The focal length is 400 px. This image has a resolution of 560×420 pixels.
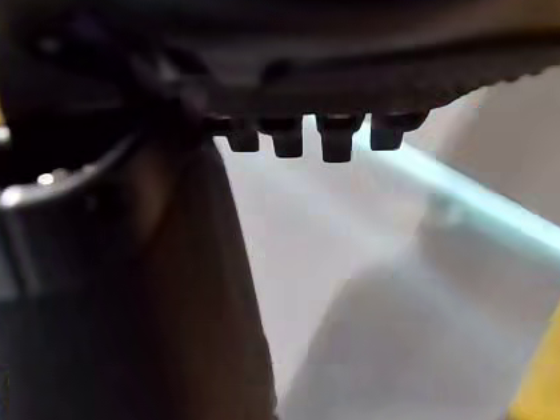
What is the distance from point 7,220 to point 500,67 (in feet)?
0.196

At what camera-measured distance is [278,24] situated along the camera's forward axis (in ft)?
0.135

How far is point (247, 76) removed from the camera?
0.151 ft

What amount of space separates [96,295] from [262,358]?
0.033 meters

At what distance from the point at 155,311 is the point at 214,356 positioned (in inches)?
0.52

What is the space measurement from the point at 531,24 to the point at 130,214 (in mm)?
51

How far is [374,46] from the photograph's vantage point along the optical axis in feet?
0.143

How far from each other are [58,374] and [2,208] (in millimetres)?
25

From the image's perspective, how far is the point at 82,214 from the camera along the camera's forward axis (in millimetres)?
45

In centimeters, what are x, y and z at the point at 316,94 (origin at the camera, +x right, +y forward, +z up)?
(0.5, 4.9, 1.4)

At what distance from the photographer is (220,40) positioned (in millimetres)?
42

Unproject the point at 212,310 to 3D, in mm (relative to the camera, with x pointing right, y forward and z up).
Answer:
(-10, 60, -14)

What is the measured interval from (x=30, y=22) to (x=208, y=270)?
37 mm

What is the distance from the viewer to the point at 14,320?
5.1cm

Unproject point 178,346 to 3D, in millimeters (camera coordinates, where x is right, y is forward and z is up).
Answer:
(-14, 57, -19)

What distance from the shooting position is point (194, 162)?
0.052 m

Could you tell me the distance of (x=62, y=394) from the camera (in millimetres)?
58

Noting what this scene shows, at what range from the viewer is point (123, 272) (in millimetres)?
50
